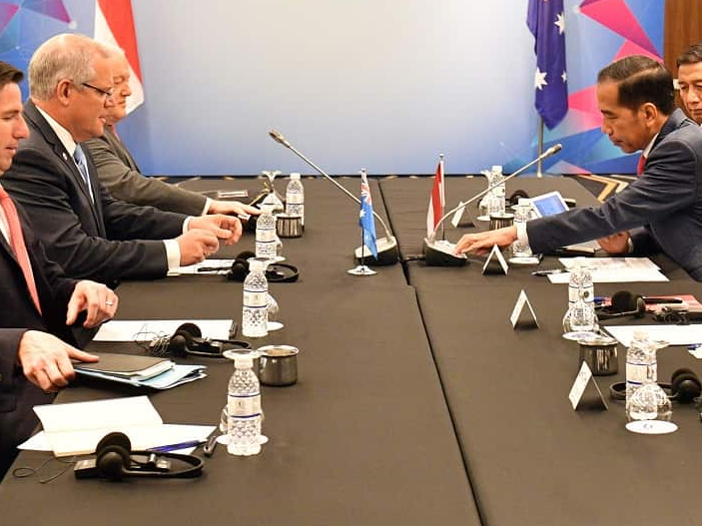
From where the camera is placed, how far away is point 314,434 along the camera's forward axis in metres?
2.50

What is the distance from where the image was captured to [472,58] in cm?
999

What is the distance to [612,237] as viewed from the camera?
4.34 meters

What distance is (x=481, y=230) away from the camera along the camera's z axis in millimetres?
4887

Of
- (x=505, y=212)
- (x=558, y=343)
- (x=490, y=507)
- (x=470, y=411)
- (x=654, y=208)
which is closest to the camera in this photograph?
(x=490, y=507)

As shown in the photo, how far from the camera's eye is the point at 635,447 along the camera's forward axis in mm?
2435

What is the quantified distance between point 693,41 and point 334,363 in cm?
894

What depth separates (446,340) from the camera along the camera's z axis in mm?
3209

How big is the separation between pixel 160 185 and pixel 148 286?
1.42 meters

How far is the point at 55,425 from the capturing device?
2.53m

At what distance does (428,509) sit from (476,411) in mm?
542

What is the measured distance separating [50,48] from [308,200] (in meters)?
1.78

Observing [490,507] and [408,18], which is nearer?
[490,507]

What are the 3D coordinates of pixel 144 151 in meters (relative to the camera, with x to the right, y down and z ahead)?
(-1.61, -0.87, 9.92)

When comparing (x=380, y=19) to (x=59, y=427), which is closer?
(x=59, y=427)

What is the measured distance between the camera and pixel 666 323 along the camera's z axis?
3.35m

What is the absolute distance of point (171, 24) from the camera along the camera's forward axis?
9.84m

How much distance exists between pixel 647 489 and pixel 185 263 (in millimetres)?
2204

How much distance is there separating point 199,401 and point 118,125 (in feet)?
24.3

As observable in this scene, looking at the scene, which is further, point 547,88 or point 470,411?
point 547,88

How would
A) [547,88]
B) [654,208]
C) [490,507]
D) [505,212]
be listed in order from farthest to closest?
1. [547,88]
2. [505,212]
3. [654,208]
4. [490,507]

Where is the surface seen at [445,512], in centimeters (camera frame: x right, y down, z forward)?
(16, 41, 213)

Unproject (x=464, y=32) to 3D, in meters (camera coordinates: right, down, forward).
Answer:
(0.89, -1.81, 9.97)
